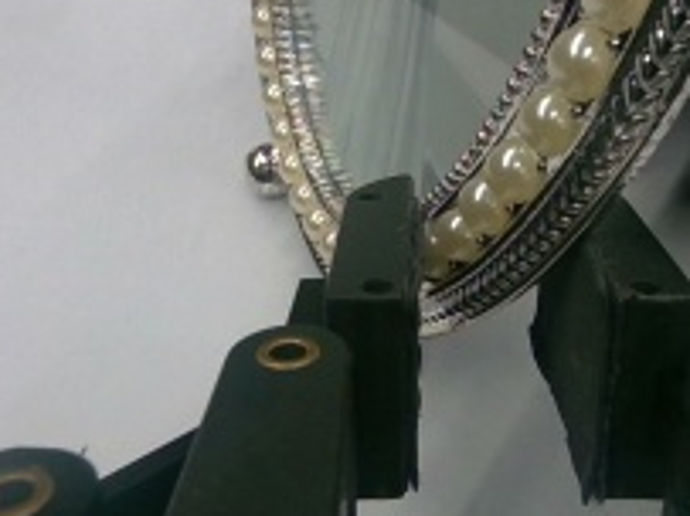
- measured depth of point (576, 242) (centimetres): 9.0
- nearer item, point (596, 134) vs point (181, 246): point (596, 134)
- est. distance point (181, 246) to point (576, 242) (centimetres): 10.9
- line length point (331, 409) to point (552, 157) (centimetres): 3.9
